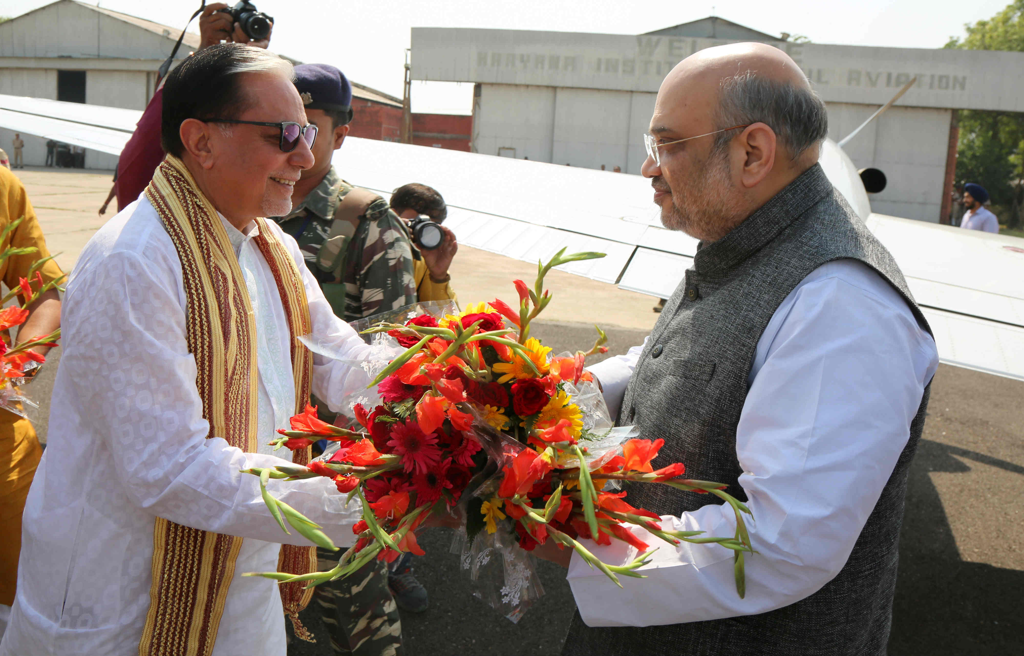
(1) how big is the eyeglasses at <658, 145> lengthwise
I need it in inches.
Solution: 5.4 in
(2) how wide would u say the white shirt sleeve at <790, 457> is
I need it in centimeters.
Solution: 16.3 cm
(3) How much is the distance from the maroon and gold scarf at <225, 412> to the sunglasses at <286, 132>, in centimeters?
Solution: 37.8 cm
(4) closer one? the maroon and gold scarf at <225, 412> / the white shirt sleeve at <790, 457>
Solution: The white shirt sleeve
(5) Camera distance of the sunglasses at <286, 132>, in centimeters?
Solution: 121.1 cm
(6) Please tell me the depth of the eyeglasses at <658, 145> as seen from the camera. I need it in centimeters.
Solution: 114.3 cm
